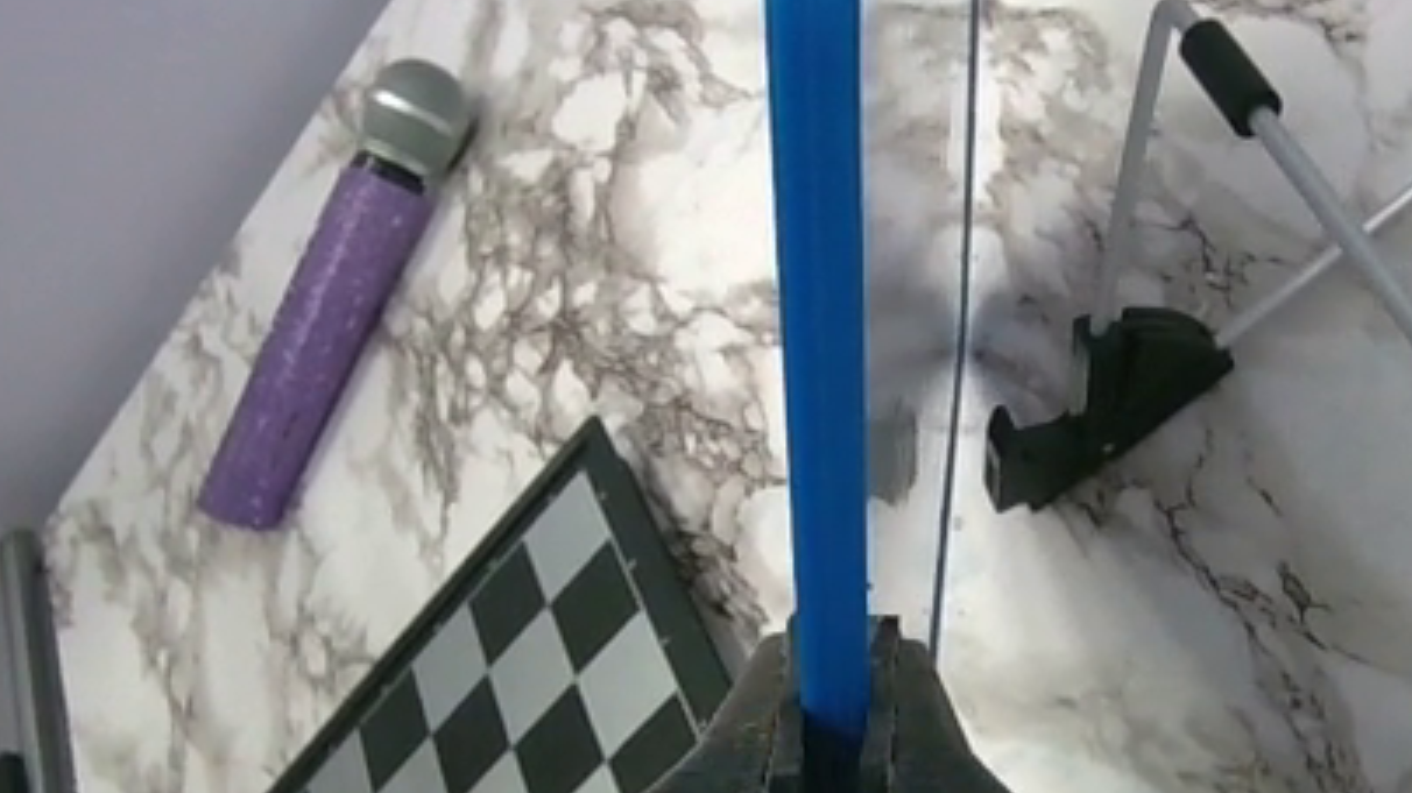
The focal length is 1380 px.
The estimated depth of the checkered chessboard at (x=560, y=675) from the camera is 18 in.
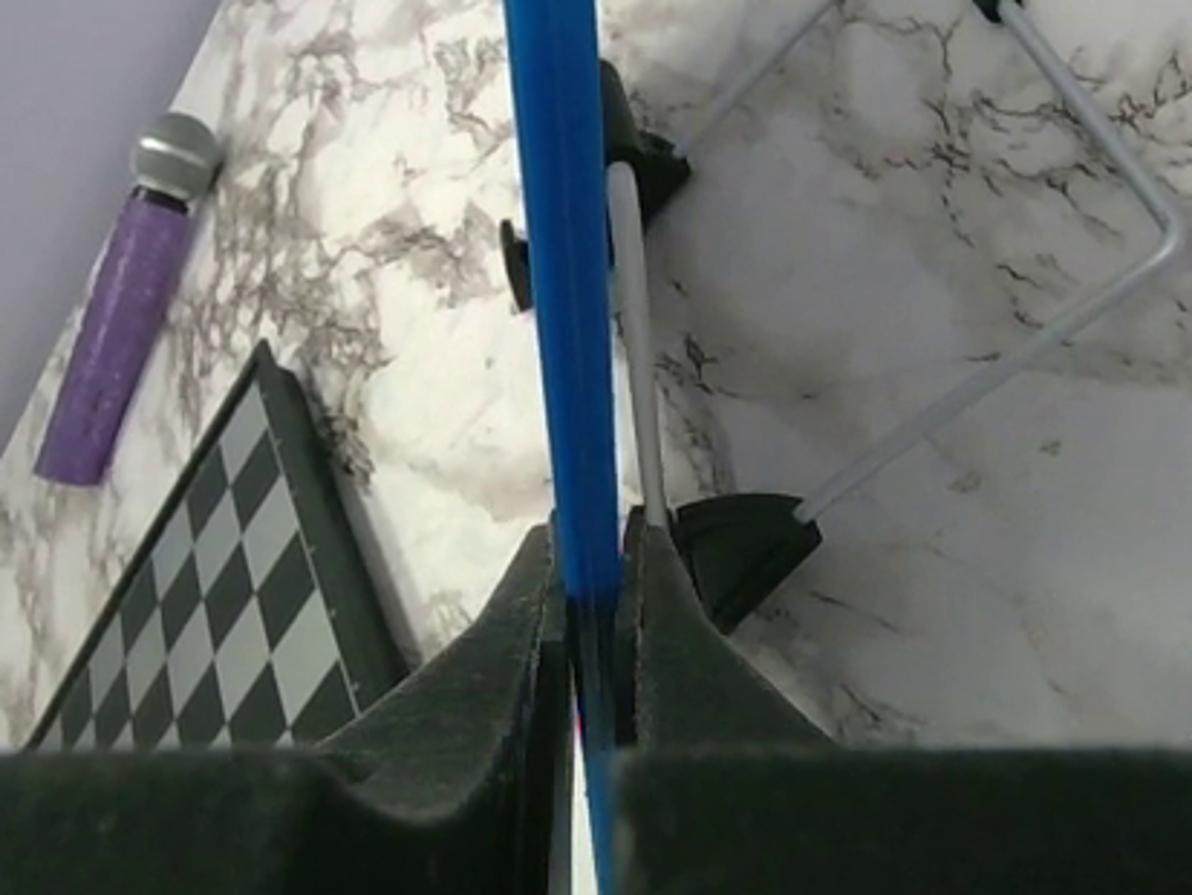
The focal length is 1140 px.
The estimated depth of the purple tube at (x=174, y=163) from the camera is 27 in.
